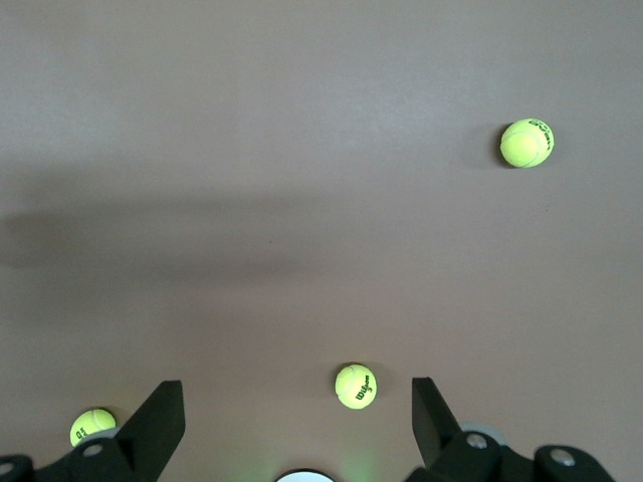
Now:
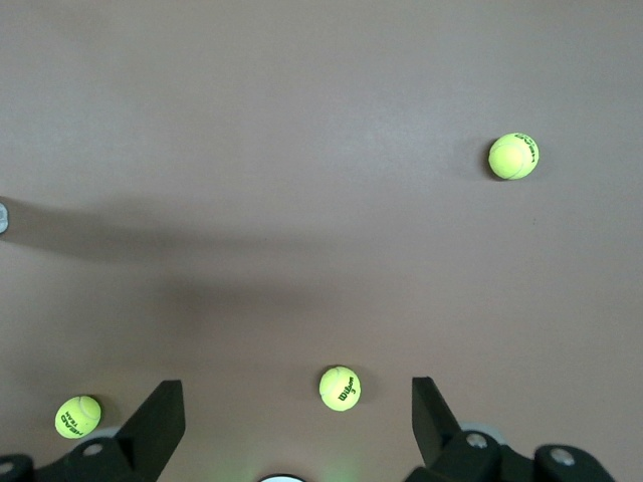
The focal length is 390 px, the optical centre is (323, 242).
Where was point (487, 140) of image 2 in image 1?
[498, 126]
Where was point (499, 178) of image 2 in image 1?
[512, 166]
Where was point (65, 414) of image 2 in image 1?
[80, 430]
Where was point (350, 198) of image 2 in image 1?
[356, 194]
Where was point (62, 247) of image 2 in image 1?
[58, 262]
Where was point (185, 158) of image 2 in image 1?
[179, 162]
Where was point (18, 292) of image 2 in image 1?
[17, 311]
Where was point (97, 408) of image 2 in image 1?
[112, 421]
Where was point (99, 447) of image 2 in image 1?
on the gripper
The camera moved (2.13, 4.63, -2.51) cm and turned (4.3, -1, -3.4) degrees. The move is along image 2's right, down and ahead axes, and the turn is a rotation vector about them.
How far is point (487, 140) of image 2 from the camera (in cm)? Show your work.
Match in image 1: (498, 126)
Lens distortion: small
Without the rotation = (498, 126) rotated by (-4.3, 1, 3.4) degrees = (509, 167)
Shift in y = 167 - 140 = 27 px
Pixels from centre = 167 - 242 = -75 px
Depth = (focal length · move down - pixels from centre · move ahead) / shift = (390 · 4.63 - (-75) · (-2.51)) / 27 = (1805.7 - 188.25) / 27 = 1617.45 / 27 = 59.9 cm
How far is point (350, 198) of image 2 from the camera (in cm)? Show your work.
Match in image 1: (356, 194)
Lens distortion: small
Without the rotation = (356, 194) rotated by (-4.3, 1, 3.4) degrees = (365, 226)
Shift in y = 226 - 198 = 28 px
Pixels from centre = 226 - 242 = -16 px
Depth = (focal length · move down - pixels from centre · move ahead) / shift = (390 · 4.63 - (-16) · (-2.51)) / 28 = (1805.7 - 40.16) / 28 = 1765.54 / 28 = 63.1 cm
